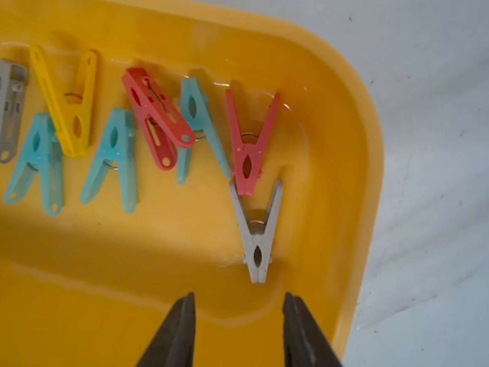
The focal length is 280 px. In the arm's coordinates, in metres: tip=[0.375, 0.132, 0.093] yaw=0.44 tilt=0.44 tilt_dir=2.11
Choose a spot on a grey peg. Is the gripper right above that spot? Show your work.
Grey peg: pixel (256, 240)
Spot straight below the gripper: (248, 243)
Offset right in the image ≈ 0.004 m
Offset up in the image ≈ 0.001 m
Image right, in the arm's axes = (cos(yaw), sin(yaw)) = (cos(0.44), sin(0.44)) = (0.905, 0.426)
Image up, in the arm's axes = (-sin(yaw), cos(yaw)) = (-0.426, 0.905)
Move = offset right × image right + offset up × image up = 0.004 × (0.905, 0.426) + 0.001 × (-0.426, 0.905) = (0.003, 0.003) m
Goal = tip + move = (0.375, 0.132) + (0.003, 0.003) = (0.378, 0.135) m
Distance to move = √(0.003² + 0.003²) = 0.004 m
Lined up (within 0.02 m)? 0.004 < 0.02, so yes
